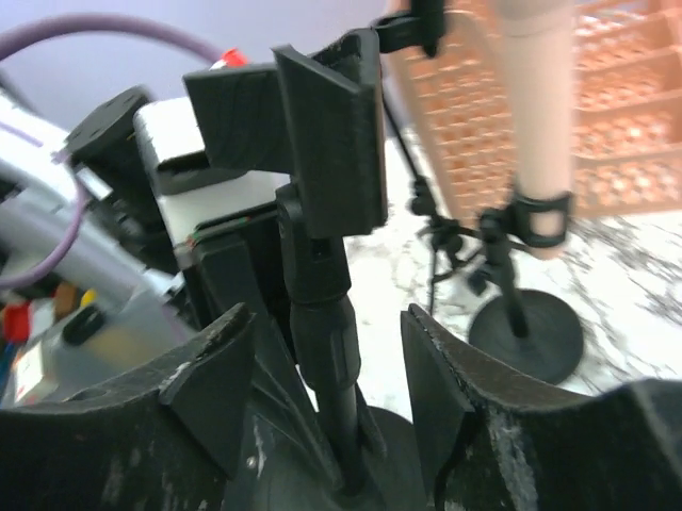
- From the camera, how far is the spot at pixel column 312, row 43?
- 0.664 m
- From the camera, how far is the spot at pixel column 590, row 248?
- 0.460 m
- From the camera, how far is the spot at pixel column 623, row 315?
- 0.402 m
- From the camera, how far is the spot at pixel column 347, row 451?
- 0.188 m
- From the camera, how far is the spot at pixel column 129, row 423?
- 0.063 m
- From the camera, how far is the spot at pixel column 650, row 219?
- 0.448 m
